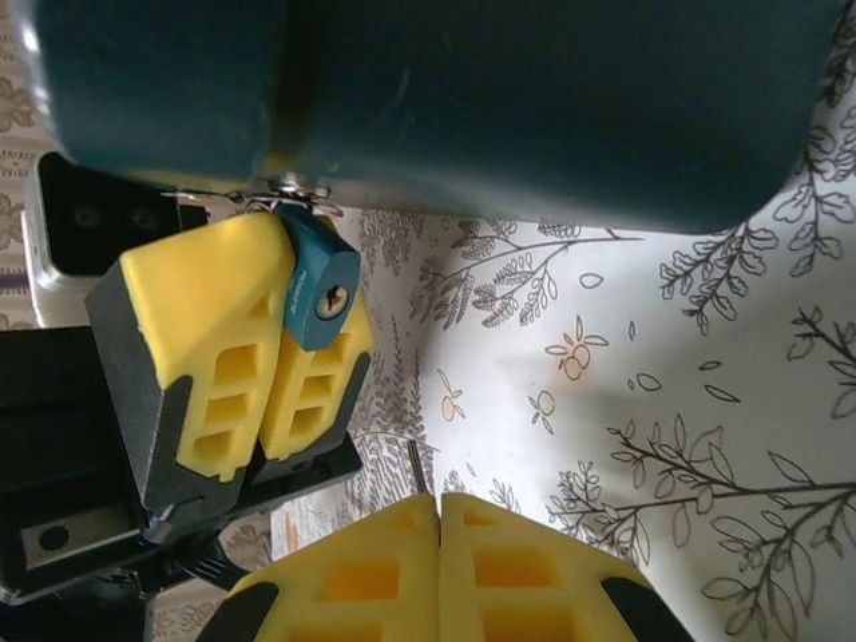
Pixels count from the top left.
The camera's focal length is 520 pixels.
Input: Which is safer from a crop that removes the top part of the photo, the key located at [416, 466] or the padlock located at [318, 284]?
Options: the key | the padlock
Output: the key
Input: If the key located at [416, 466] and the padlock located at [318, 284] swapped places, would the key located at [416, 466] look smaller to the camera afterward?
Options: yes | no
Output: no
